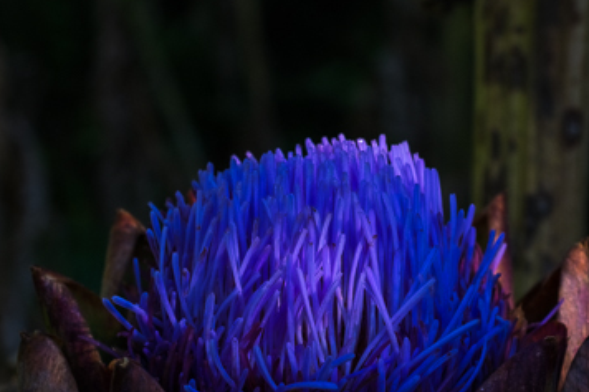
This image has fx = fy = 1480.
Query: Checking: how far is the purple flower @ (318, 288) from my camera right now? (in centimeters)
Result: The camera is 25.5 cm from the purple flower @ (318, 288).
